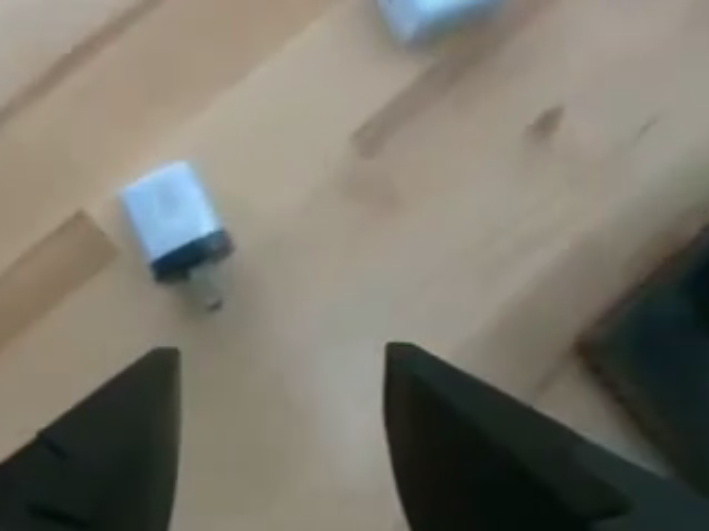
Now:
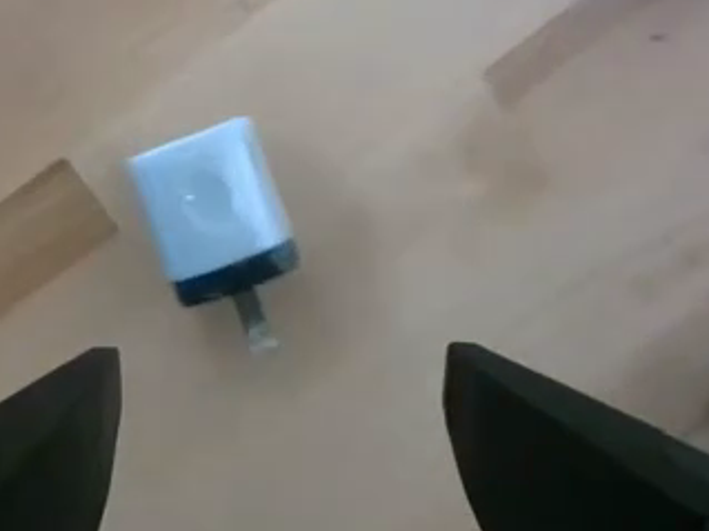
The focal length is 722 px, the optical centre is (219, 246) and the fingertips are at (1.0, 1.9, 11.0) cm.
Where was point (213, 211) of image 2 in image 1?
[171, 213]
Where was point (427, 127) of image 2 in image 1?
[317, 172]
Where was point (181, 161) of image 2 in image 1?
[150, 187]
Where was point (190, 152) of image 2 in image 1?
[155, 182]
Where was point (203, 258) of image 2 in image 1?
[167, 242]
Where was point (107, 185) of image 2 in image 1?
[109, 218]
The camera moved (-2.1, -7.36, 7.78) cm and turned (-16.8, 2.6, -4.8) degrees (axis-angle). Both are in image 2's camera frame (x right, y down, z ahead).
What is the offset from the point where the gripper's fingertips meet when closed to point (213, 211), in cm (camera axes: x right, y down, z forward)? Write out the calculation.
Same point in image 1: (171, 213)
Lens distortion: small
Corrected for the turn = (171, 213) rotated by (16.8, -2.6, 4.8) degrees = (146, -15)
Disparity in y = -15 - 211 = -226 px
Pixels from centre = -15 - 246 = -261 px
Depth = (focal length · move down - pixels from centre · move ahead) / disparity = (722 · (-7.36) - (-261) · 7.78) / (-226) = (-5313.92 - (-2030.58)) / (-226) = -3283.34 / (-226) = 14.5 cm
Right of the camera = (x - centre x) · depth / focal length = (213 - 219) · 14.5 / 722 = -0.1 cm
Down from the camera = (y - centre y) · depth / focal length = (211 - 246) · 14.5 / 722 = -0.7 cm
Offset = (right, down, depth) - fingertips = (-0.1, -0.7, 14.5) - (1.0, 1.9, 11.0) = (-1.1, -2.6, 3.5) cm
Between the fingers? no
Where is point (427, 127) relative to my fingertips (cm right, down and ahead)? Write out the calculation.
Same point in image 1: (317, 172)
Lens distortion: small
Corrected for the turn = (317, 172) rotated by (16.8, -2.6, 4.8) degrees = (305, -46)
Disparity in y = -46 - 127 = -173 px
Pixels from centre = -46 - 246 = -292 px
Depth = (focal length · move down - pixels from centre · move ahead) / disparity = (722 · (-7.36) - (-292) · 7.78) / (-173) = (-5313.92 - (-2271.76)) / (-173) = -3042.16 / (-173) = 17.6 cm
Right of the camera = (x - centre x) · depth / focal length = (427 - 219) · 17.6 / 722 = 5.1 cm
Down from the camera = (y - centre y) · depth / focal length = (127 - 246) · 17.6 / 722 = -2.9 cm
Offset = (right, down, depth) - fingertips = (5.1, -2.9, 17.6) - (1.0, 1.9, 11.0) = (4.1, -4.8, 6.6) cm
Between the fingers? no
